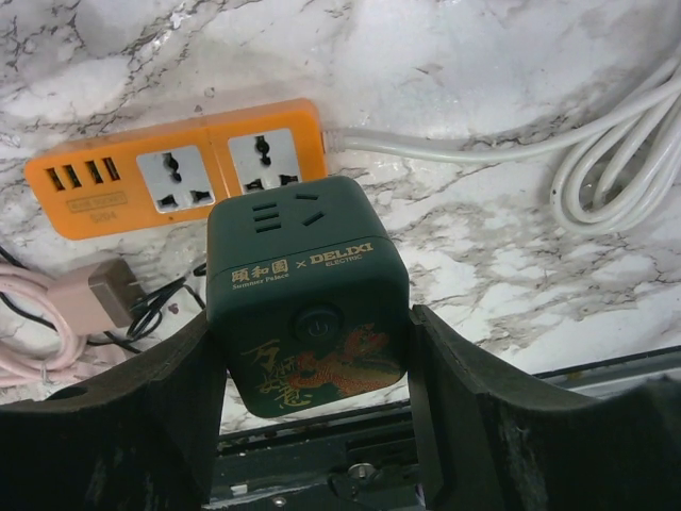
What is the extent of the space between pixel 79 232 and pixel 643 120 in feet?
1.06

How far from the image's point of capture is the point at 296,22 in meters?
0.22

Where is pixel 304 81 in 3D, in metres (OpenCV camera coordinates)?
(-0.022, -0.099, 0.233)

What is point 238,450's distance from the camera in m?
0.39

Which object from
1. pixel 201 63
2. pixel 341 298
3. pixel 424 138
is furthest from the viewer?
pixel 424 138

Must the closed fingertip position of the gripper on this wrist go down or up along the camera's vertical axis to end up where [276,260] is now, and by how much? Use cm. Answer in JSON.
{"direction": "up", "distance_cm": 1.9}

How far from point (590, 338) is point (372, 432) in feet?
0.67

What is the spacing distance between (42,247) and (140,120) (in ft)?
0.38

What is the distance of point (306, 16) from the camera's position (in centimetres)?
21.7

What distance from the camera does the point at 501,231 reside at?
28.6 centimetres

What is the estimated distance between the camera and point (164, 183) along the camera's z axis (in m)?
0.23

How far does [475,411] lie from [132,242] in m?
0.26

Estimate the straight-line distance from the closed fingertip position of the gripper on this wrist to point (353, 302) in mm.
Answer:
37

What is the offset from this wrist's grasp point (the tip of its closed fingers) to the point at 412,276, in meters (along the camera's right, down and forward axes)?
(0.055, -0.007, 0.151)

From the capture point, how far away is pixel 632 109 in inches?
8.57

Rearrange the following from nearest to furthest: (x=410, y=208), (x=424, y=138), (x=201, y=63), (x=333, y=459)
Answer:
(x=201, y=63) < (x=424, y=138) < (x=410, y=208) < (x=333, y=459)

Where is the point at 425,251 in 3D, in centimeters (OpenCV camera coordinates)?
(5.6, -0.5, 29.0)

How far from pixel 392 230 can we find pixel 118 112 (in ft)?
0.59

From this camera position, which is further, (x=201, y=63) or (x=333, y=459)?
(x=333, y=459)

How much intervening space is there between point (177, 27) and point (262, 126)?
70 mm

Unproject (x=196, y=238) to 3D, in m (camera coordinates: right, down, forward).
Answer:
(-0.098, -0.013, 0.277)

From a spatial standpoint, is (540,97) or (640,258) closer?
(540,97)

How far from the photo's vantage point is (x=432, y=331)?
4.55 inches

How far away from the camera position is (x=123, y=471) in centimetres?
6.9

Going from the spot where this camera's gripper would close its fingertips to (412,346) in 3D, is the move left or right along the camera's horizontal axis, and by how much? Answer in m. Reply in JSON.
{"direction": "right", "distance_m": 0.028}

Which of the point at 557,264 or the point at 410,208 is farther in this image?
the point at 557,264

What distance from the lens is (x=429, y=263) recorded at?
0.30 meters
